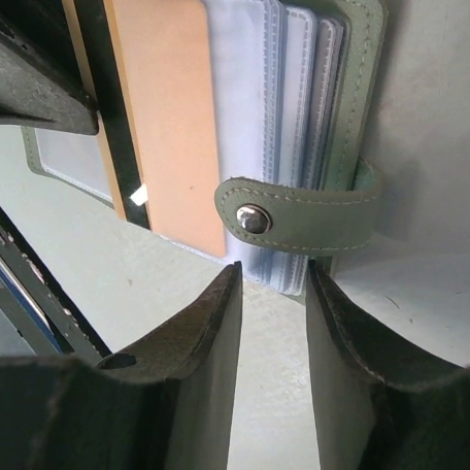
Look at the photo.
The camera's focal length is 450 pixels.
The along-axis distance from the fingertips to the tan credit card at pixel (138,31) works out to 39 millimetres.
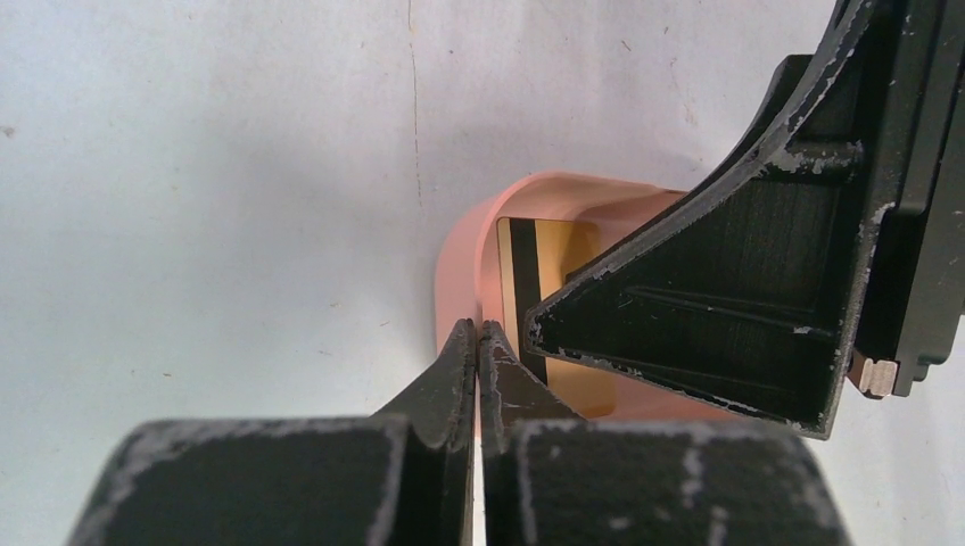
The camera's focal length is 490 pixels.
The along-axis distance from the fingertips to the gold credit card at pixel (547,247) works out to 58 millimetres.
